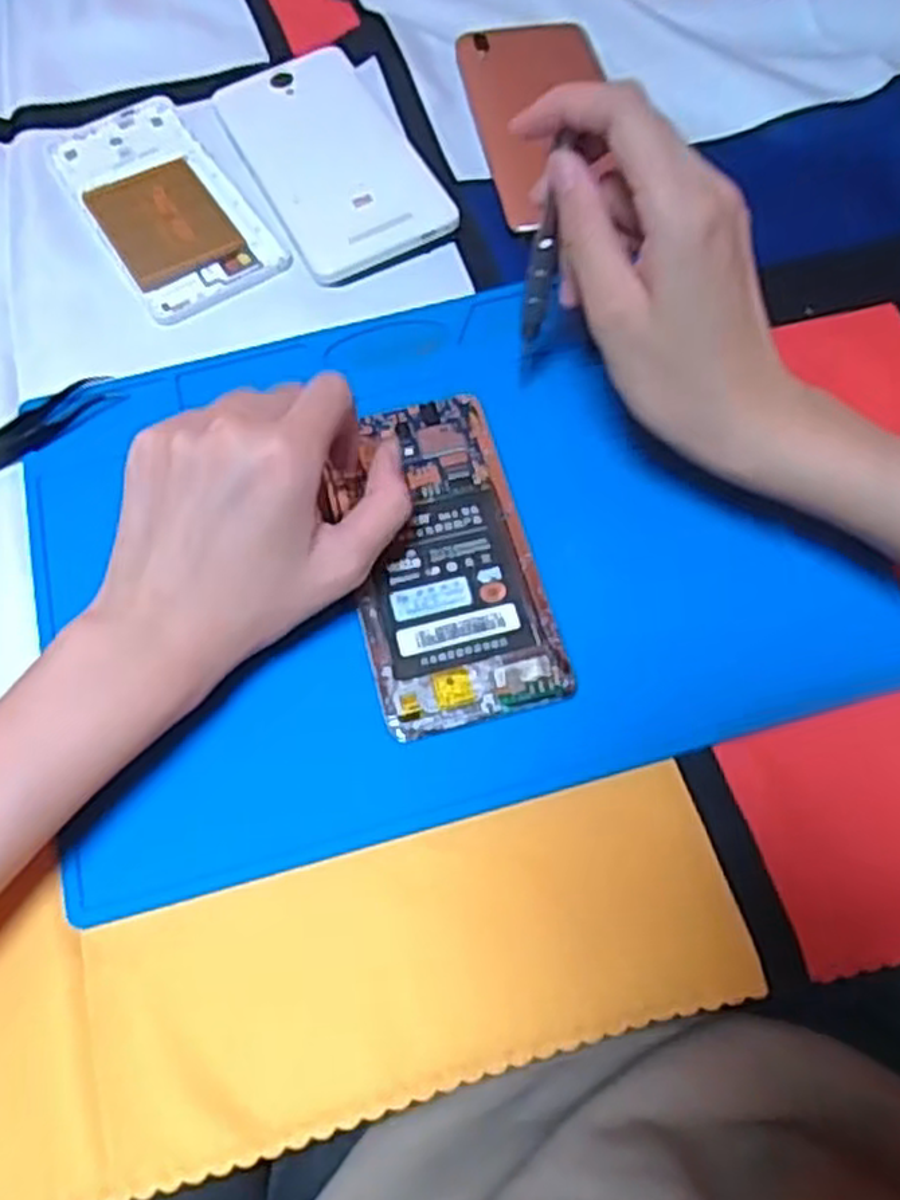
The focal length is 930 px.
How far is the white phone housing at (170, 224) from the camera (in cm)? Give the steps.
Opposite edges: (110, 115), (229, 297)
True size ≈ 10.7 cm
Size in the image = √((229 − 110)² + (297 − 115)²) = 217 px
Depth = focal length × true size / size in the image = 930 × 10.7 / 217 = 45.9 cm
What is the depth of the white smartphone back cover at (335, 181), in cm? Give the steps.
Opposite edges: (281, 66), (394, 259)
True size ≈ 11.1 cm
Size in the image = √((394 − 281)² + (259 − 66)²) = 224 px
Depth = focal length × true size / size in the image = 930 × 11.1 / 224 = 46.1 cm
